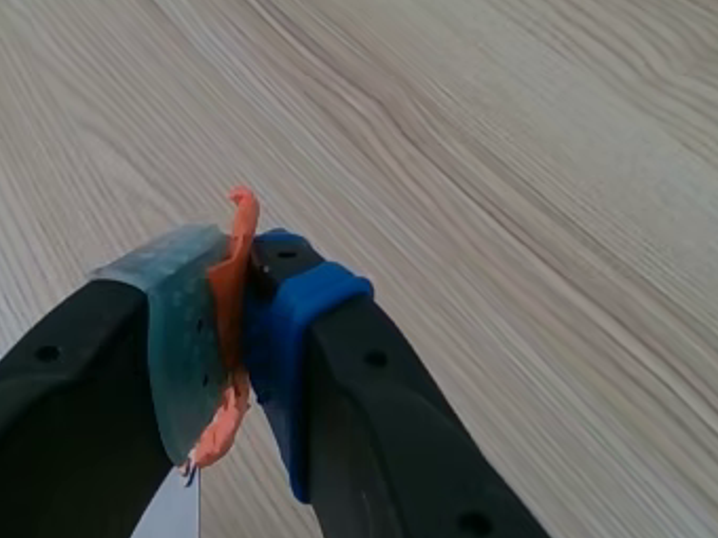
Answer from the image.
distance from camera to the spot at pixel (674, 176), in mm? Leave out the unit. 290
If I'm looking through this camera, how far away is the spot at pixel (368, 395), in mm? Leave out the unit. 82
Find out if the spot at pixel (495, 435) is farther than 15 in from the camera no
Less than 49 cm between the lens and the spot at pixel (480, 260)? yes
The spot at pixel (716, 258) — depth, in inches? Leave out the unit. 10.7
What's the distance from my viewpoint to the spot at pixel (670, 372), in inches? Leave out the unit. 10.1
